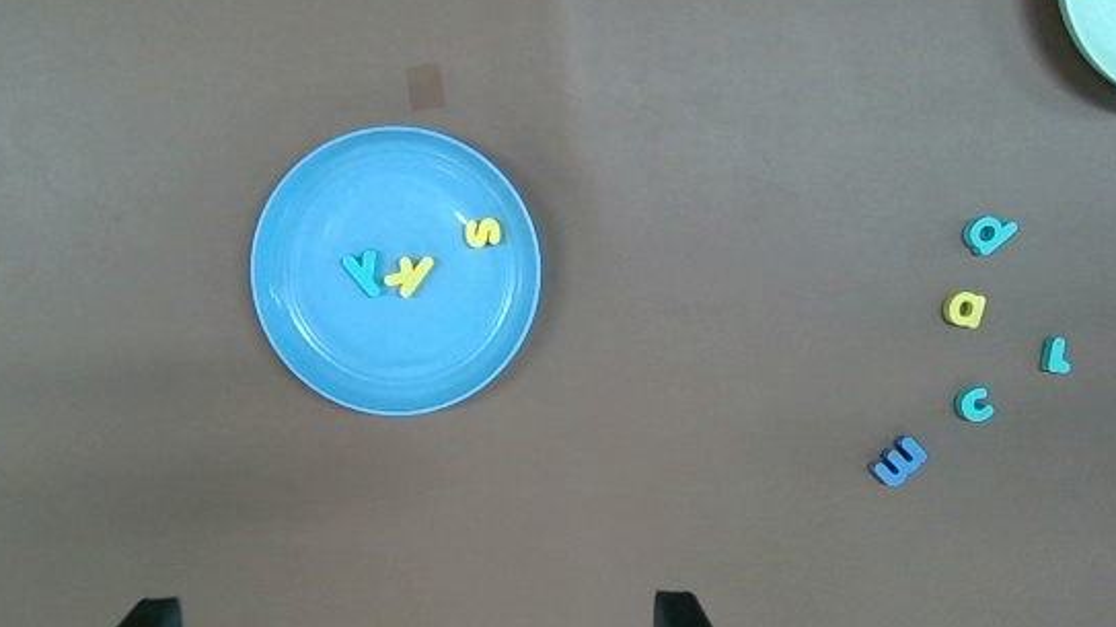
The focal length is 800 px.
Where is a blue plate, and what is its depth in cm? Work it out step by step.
Position in the image: (387, 196)
Endpoints: (251, 270), (539, 270)
Size in the image = 539 − 251 = 288 px
Real size ≈ 19.6 cm
Distance = focal length × real size / size in the image = 800 × 19.6 / 288 = 54.4 cm
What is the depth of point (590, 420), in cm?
58.2
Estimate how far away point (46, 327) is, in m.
0.568
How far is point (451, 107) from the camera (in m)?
0.553
